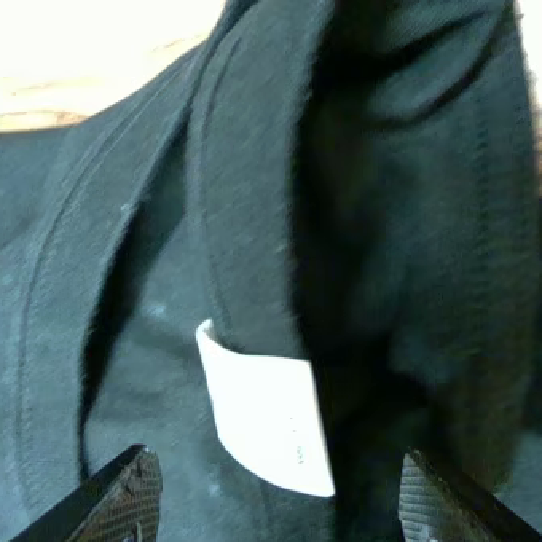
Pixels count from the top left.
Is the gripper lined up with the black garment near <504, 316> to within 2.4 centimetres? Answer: no
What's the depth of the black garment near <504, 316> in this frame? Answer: 11.7 centimetres
